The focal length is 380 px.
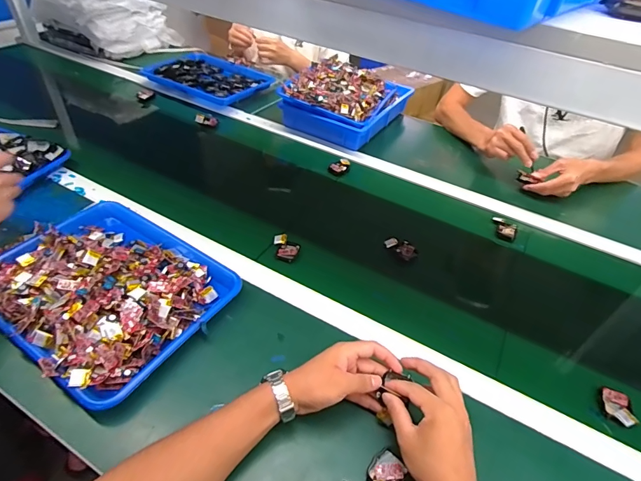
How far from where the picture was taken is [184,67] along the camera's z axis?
1.113m

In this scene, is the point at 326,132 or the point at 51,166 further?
the point at 326,132

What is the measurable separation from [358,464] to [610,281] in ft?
2.302

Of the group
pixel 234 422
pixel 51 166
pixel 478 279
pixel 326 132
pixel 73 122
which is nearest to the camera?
pixel 234 422

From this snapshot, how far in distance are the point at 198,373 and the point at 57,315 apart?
0.621ft

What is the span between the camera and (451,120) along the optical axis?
1017 mm

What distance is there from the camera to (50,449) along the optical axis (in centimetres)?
73.3

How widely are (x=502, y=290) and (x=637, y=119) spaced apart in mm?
1000

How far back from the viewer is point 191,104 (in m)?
1.080

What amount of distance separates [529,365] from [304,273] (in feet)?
1.189

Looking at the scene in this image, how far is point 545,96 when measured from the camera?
31.2 cm

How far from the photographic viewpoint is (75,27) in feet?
3.620

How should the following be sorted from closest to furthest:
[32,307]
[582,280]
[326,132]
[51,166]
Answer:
[32,307] → [51,166] → [326,132] → [582,280]

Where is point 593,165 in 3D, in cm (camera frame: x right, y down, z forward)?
(59.7, -16.3, 82.9)

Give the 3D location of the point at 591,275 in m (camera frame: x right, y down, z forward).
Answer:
(0.591, 0.075, 0.828)

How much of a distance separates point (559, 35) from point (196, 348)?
0.505 meters

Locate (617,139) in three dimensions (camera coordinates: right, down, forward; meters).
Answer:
(0.735, -0.250, 0.937)

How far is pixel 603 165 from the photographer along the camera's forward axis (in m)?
0.836

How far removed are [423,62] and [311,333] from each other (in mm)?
381

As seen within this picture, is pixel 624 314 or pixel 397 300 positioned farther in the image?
pixel 624 314

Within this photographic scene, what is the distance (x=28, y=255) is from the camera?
0.589 meters

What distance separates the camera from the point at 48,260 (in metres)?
0.567

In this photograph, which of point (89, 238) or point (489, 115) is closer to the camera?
point (89, 238)
